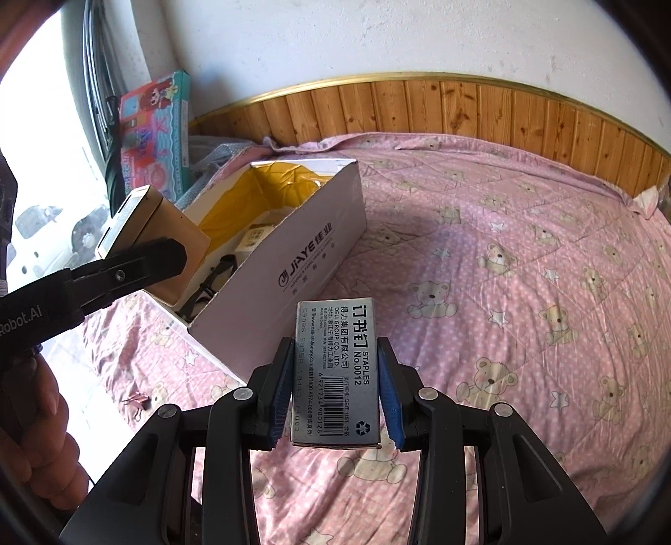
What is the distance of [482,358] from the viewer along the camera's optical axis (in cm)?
23.1

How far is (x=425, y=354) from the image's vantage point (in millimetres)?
252

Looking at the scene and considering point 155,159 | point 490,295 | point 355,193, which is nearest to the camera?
point 490,295

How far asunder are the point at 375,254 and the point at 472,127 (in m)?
0.475

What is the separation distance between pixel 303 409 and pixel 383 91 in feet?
2.347

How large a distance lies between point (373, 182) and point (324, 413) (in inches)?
20.07

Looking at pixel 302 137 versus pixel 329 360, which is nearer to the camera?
pixel 329 360

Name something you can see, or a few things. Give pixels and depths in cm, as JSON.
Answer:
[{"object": "open white cardboard box", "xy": [311, 256], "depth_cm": 30.1}, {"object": "pink quilt", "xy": [525, 250], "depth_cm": 31.8}, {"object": "small clip", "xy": [137, 400], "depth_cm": 25.6}]

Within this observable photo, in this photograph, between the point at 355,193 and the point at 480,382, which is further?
the point at 355,193

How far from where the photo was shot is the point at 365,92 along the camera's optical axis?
0.561 m

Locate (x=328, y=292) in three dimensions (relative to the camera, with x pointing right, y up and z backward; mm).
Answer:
(-4, -19, -341)

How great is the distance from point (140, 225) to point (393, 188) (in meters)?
0.481

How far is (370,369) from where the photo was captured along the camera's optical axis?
0.104m

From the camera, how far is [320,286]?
1.099 feet

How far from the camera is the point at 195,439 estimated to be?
0.062 metres

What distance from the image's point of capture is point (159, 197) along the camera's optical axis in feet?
0.335

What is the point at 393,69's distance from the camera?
48.8 centimetres

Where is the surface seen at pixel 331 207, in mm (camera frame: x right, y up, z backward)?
(0, 87, -312)
